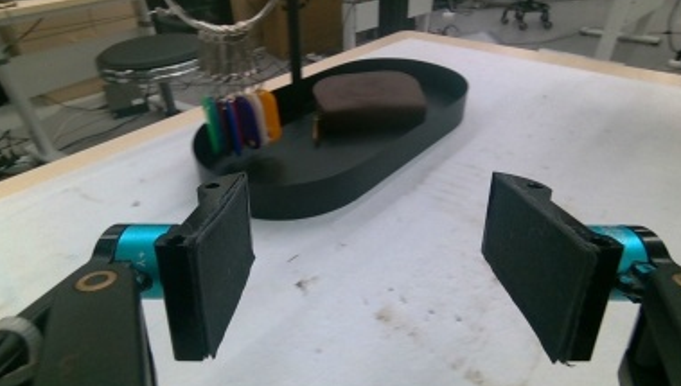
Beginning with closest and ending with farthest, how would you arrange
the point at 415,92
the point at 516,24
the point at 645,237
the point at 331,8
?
the point at 645,237 → the point at 415,92 → the point at 331,8 → the point at 516,24

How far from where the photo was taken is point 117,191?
304 mm

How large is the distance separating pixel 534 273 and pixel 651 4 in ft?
10.37

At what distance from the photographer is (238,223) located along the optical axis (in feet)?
0.30

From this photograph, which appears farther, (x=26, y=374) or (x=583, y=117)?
(x=583, y=117)

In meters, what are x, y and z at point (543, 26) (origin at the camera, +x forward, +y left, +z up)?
(3.092, -1.603, 1.321)

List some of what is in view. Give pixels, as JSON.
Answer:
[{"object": "key ring", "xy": [214, 11]}]

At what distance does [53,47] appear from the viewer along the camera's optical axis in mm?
1415

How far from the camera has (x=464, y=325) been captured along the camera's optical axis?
0.20m

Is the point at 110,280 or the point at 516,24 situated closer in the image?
the point at 110,280

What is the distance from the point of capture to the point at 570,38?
109.84 inches

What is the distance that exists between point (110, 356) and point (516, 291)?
0.08 metres

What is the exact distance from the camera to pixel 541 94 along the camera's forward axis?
1.460 feet

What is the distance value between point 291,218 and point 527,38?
3114 millimetres

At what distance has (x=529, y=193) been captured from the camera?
9.1 cm

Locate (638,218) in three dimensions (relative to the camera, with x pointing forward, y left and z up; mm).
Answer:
(267, -203, -17)

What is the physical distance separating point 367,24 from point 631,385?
229.9 cm

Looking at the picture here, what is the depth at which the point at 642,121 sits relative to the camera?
38.5 cm
